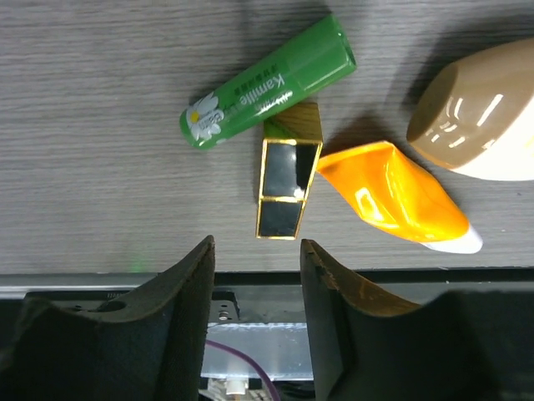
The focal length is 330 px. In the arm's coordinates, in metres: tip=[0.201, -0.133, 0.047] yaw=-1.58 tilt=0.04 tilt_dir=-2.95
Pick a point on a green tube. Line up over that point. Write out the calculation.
Green tube: at (315, 58)
Where the gripper would land: (260, 213)
Offset right in the image ≈ 0.017 m
Offset up in the image ≈ 0.076 m
Image right, in the arm's axes = (cos(yaw), sin(yaw)) = (cos(-1.58), sin(-1.58)) = (-0.009, -1.000)
Image up, in the arm's axes = (-sin(yaw), cos(yaw)) = (1.000, -0.009)
Move = offset right × image right + offset up × image up = 0.017 × (-0.009, -1.000) + 0.076 × (1.000, -0.009) = (0.076, -0.018) m
Goal = tip + move = (0.201, -0.133) + (0.076, -0.018) = (0.277, -0.151) m
Length of the move = √(0.076² + (-0.018)²) = 0.078 m
Lined up before moving (within 0.02 m)? 0.078 ≥ 0.02, so no
